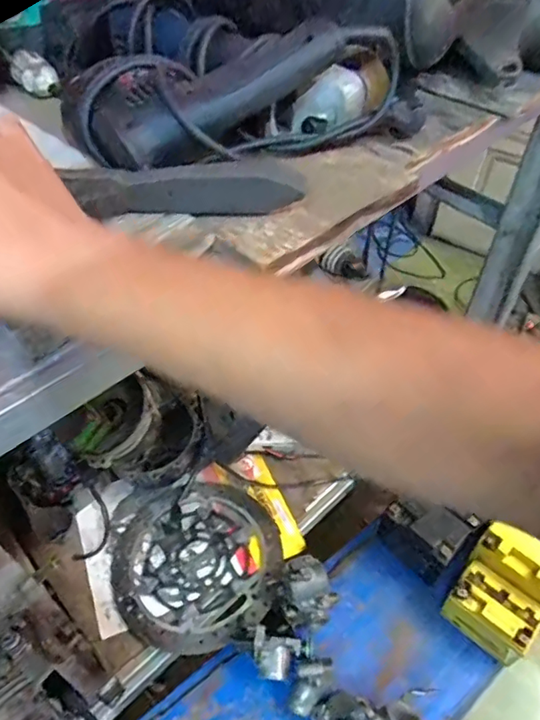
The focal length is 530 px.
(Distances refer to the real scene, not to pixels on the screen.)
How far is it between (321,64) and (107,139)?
17.2 cm

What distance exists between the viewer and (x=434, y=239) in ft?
6.968

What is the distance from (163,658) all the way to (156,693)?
25.6cm

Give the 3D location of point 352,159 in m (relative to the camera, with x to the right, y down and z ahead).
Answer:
(0.071, -0.173, 0.459)

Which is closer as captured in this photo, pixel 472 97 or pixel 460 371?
pixel 460 371

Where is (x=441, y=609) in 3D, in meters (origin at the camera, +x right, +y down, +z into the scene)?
(0.248, 0.362, 0.770)

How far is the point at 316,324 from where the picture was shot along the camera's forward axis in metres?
0.234

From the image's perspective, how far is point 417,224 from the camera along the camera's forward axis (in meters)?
2.170

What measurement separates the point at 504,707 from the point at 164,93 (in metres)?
1.269

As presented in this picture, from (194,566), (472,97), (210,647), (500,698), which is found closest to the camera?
(472,97)

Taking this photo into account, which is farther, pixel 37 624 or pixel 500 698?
pixel 500 698

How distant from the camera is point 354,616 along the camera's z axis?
805mm

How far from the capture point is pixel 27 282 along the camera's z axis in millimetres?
241

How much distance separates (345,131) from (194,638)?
0.659 metres

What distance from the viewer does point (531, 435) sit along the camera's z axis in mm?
220

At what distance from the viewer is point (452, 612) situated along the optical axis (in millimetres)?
747

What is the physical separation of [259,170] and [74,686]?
21.75 inches

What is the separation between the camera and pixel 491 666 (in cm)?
74.5

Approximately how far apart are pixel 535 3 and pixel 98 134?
1.480 ft

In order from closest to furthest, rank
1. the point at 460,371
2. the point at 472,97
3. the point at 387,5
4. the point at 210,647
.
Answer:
the point at 460,371
the point at 387,5
the point at 472,97
the point at 210,647

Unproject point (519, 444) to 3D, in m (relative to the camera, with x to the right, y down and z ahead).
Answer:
(0.104, 0.035, 0.222)

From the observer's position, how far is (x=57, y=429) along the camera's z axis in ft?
2.576
